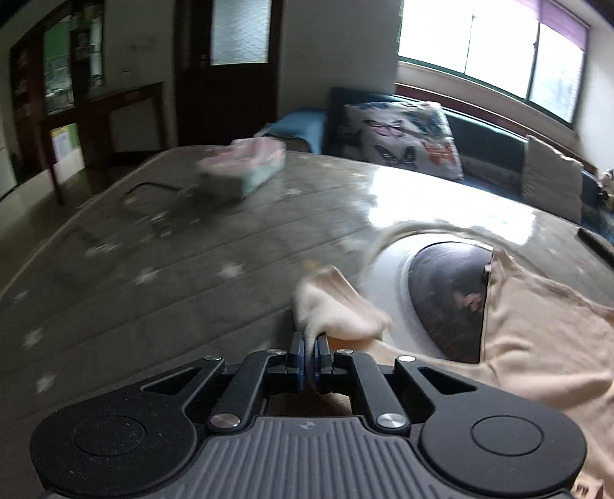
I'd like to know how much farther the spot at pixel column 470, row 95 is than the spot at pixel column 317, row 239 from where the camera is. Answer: by 1.53 m
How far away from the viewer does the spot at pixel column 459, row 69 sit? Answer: Close to 1.83 m.
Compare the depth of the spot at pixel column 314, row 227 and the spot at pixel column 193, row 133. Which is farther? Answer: That would be the spot at pixel column 193, row 133.
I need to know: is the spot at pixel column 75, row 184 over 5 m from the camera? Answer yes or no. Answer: no
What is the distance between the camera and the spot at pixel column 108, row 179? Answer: About 2.02 m from the camera.
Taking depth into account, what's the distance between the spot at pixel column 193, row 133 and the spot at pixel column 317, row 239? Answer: They're about 2.32 m apart.
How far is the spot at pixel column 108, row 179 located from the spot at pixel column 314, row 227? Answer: Best guess: 2.60 m.
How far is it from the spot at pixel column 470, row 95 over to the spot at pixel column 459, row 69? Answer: Somewhere around 0.29 m.
